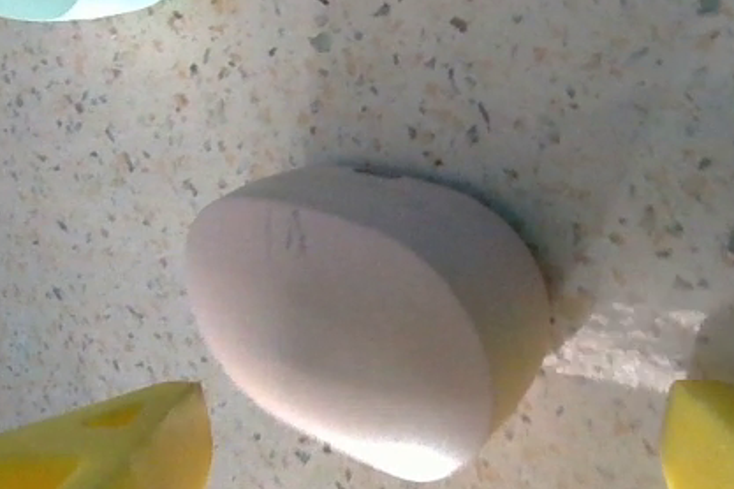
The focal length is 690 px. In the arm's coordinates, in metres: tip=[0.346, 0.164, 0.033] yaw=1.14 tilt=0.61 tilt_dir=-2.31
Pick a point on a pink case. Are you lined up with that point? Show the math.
Pink case: pixel (370, 322)
Spot straight below the gripper: (435, 417)
Offset right in the picture ~ -0.008 m
Offset up in the picture ~ 0.014 m
Picture right, in the arm's axes = (cos(yaw), sin(yaw)) = (cos(1.14), sin(1.14)) = (0.418, 0.909)
Picture up, in the arm's axes = (-sin(yaw), cos(yaw)) = (-0.909, 0.418)
Move = offset right * picture right + offset up * picture up = -0.008 * (0.418, 0.909) + 0.014 * (-0.909, 0.418) = (-0.016, -0.001) m
Target = tip + move = (0.346, 0.164) + (-0.016, -0.001) = (0.330, 0.163) m
Length of the move = sqrt((-0.016)**2 + (-0.001)**2) = 0.016 m
Lined up (within 0.02 m)? 0.016 < 0.02, so yes
